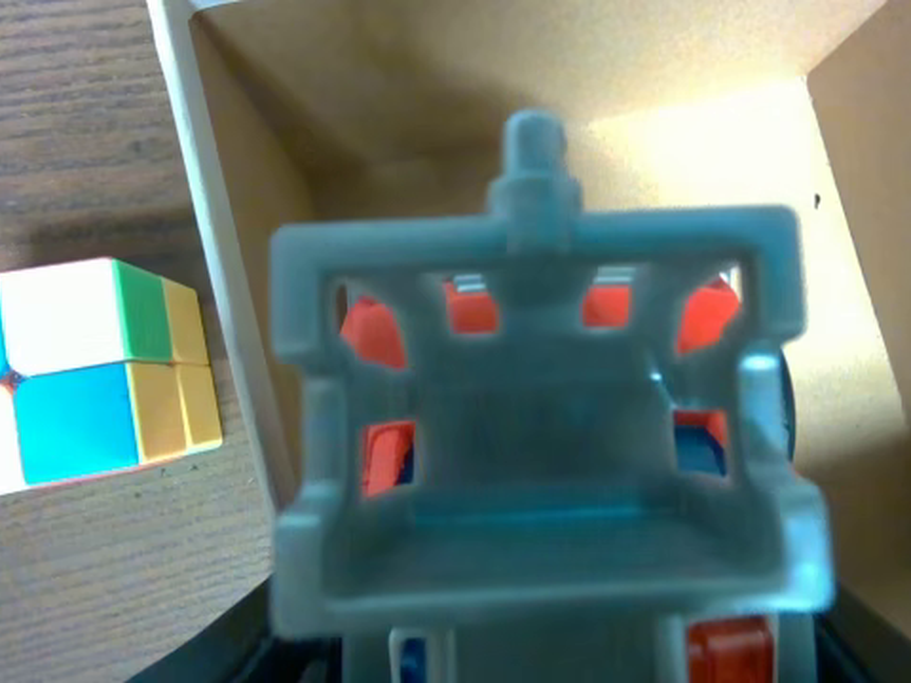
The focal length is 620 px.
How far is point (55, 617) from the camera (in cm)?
17.7
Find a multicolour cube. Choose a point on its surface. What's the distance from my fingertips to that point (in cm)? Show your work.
Where the fingertips would meet: at (534, 561), depth ≈ 9.5 cm
Multicolour cube: at (71, 372), depth ≈ 13.8 cm
Ahead = object depth − fingertip depth = 13.8 − 9.5 = 4.3 cm
Right of the fingertips ≈ -10.6 cm
Down from the fingertips ≈ -2.7 cm
Total distance = √(ahead² + right² + down²) = √(4.3² + (-10.6)² + (-2.7)²) = 11.8 cm
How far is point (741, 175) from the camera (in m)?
0.22
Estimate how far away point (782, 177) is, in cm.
21.8
